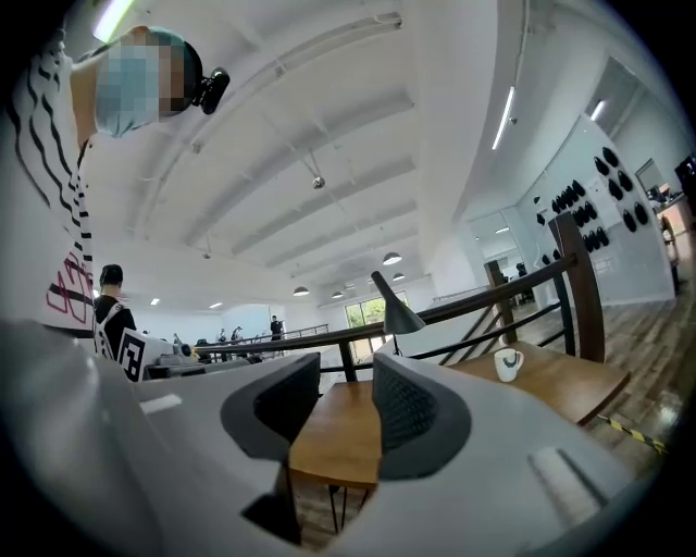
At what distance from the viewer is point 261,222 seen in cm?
419.1

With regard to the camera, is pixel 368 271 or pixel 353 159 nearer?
pixel 353 159

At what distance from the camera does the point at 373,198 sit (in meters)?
4.25

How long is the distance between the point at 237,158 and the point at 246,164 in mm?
216

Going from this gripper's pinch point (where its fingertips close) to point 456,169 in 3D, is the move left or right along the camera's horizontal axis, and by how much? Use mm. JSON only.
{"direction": "right", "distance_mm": 1594}

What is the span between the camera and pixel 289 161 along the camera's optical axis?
2.64 m

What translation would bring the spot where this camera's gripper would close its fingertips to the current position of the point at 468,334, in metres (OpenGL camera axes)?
(1.843, -0.839, -1.923)

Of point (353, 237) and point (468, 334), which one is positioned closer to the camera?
point (468, 334)

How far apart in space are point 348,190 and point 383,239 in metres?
2.79

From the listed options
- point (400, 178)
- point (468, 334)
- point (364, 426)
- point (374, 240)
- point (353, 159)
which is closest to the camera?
point (364, 426)

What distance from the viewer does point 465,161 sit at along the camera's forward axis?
1.52m

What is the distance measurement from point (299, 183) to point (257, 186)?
915 millimetres

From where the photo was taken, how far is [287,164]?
2662 millimetres

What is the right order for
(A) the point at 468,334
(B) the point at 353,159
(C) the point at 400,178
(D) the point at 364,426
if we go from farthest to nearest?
1. (C) the point at 400,178
2. (B) the point at 353,159
3. (A) the point at 468,334
4. (D) the point at 364,426

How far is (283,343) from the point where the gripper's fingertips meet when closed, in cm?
130.2

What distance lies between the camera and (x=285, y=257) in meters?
5.84

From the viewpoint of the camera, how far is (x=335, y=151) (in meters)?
2.75

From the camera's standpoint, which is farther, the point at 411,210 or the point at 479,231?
the point at 411,210

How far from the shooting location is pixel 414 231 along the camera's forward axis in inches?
235.62

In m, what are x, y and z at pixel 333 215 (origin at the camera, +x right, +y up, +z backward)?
(-0.316, 1.679, -4.568)

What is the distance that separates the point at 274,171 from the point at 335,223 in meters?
2.46

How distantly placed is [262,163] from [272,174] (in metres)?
0.28

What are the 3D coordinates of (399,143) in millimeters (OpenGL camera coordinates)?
(1121, 2665, -2730)

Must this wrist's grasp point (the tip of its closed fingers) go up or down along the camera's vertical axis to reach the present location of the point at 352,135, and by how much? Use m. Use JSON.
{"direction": "up", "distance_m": 2.562}

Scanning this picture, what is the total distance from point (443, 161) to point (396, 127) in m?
1.12

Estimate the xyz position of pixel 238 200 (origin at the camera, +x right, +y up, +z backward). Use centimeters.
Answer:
(-232.8, 162.7, -309.9)

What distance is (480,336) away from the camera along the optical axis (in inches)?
32.92
